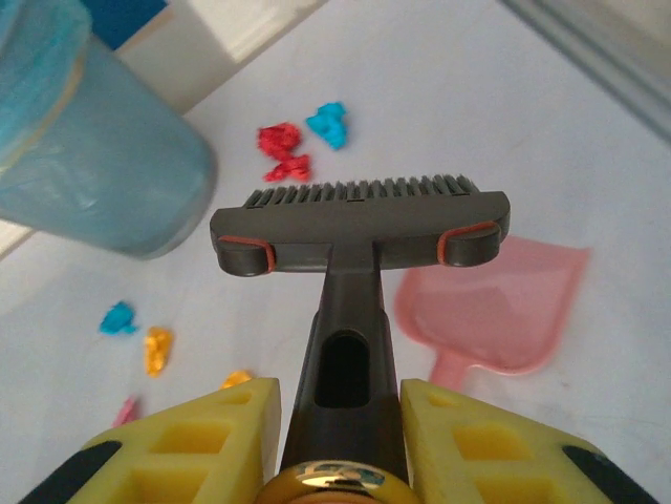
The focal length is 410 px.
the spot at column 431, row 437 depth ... 2.6 inches.
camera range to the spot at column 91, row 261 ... 25.4 inches.
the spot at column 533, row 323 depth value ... 13.6 inches.
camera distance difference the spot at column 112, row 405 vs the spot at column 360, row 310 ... 16.1 inches.
